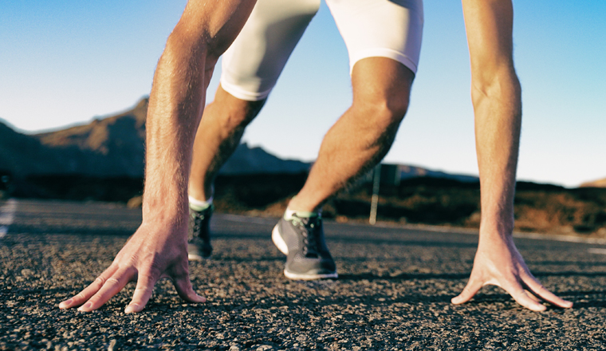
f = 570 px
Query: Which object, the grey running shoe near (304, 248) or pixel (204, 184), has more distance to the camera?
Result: Pixel (204, 184)
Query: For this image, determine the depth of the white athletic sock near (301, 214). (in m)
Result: 1.15 metres
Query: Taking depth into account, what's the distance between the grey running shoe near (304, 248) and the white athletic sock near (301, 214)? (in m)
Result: 0.08 metres
